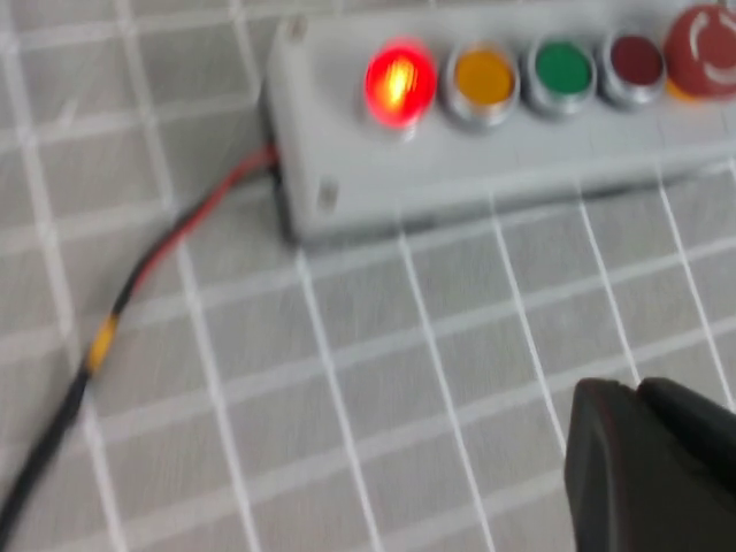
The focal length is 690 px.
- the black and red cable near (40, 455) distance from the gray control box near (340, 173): 0.152m
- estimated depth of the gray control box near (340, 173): 0.245m
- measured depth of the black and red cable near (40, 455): 0.259m
